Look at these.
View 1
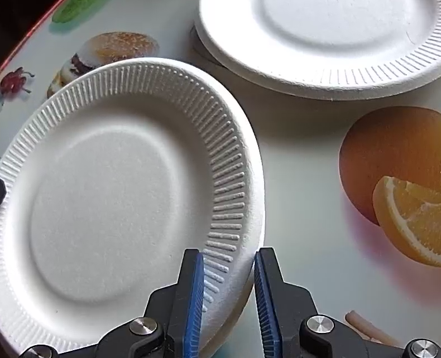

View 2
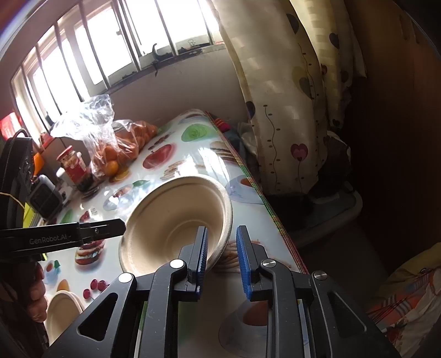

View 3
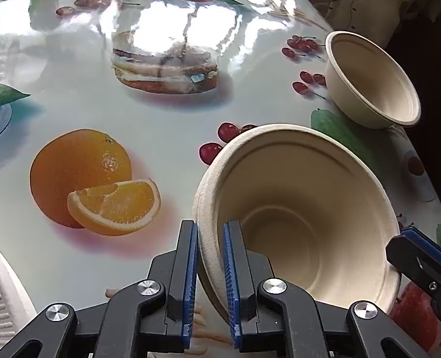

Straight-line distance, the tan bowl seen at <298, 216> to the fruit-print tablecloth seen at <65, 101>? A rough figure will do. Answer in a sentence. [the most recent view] A straight line from the tan bowl seen at <298, 216> to the fruit-print tablecloth seen at <65, 101> would be 7 in long.
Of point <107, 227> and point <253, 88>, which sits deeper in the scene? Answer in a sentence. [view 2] Of the pair point <107, 227> and point <253, 88>, the one farther out is point <253, 88>.
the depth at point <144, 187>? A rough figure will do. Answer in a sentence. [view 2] The distance between the lens and point <144, 187> is 12 in.
